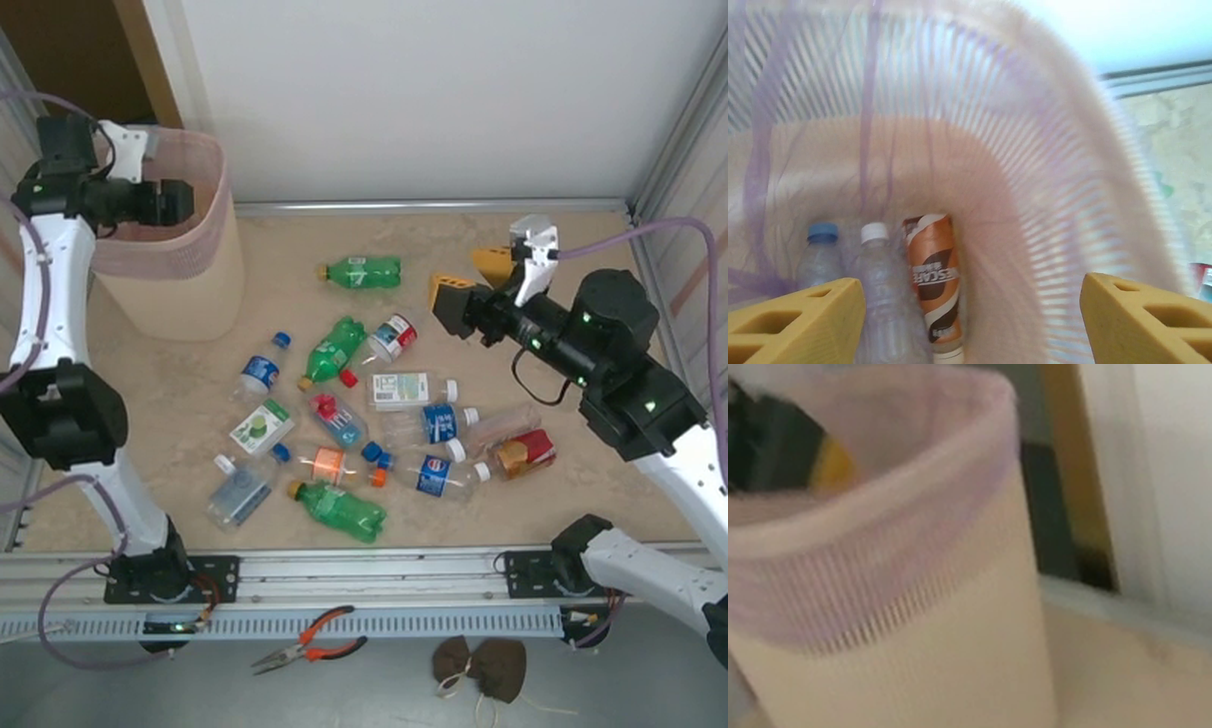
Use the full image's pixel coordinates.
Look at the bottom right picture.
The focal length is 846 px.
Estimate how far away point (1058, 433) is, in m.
0.902
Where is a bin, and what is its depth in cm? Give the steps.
Pixel: (898, 662)
Edge pixels: (741, 673), (1027, 509)
Span in the image = √((1027 - 741)² + (673 - 509)²) = 330 px
True span ≈ 23.4 cm
Distance = focal length × true span / span in the image = 846 × 23.4 / 330 = 60.0 cm
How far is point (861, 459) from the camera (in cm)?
75.1
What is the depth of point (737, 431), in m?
0.474
